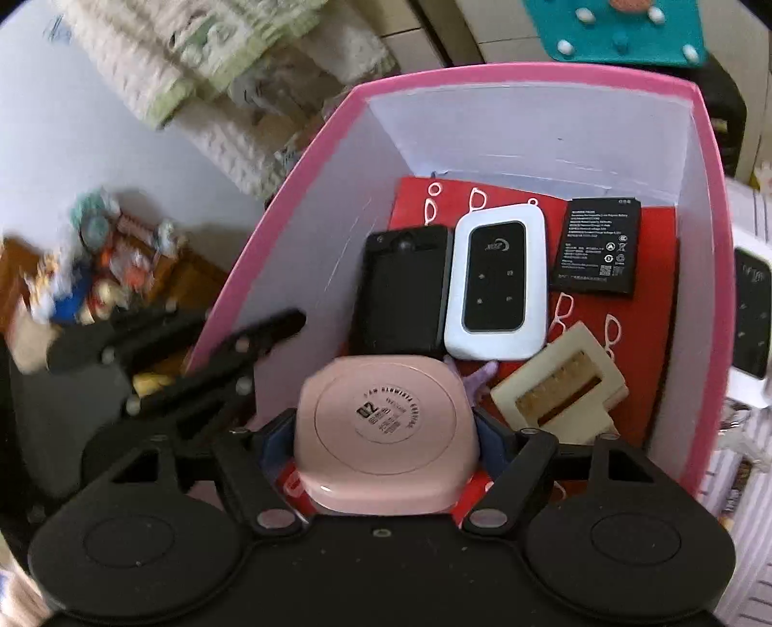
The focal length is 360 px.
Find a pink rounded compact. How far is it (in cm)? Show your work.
Location: (384, 429)
Endpoints: (295, 435), (476, 435)
Size in pixels = 476 - 295 = 181 px
True size ≈ 6.0 cm
Depth = focal length × true size / size in pixels = 360 × 6.0 / 181 = 11.9 cm
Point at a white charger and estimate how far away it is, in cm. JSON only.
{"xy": [497, 299], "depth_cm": 19.4}
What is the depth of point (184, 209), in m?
1.195
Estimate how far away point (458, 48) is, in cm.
78.9
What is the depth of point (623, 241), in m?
0.160
